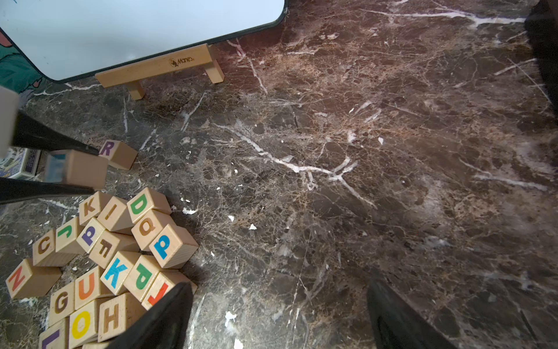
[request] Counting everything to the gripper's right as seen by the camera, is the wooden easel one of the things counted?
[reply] no
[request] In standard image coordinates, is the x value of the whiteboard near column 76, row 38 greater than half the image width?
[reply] no
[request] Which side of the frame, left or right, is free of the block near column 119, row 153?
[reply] right
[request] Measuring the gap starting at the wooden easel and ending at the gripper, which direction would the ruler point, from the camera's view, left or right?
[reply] right
